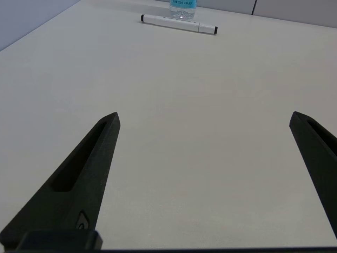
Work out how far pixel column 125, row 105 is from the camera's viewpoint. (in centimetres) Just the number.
27
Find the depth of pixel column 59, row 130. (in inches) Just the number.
10
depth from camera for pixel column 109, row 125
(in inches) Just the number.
4
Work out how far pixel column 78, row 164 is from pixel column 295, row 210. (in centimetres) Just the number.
18
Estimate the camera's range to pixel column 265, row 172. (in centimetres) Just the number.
21
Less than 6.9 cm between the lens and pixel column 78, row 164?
no
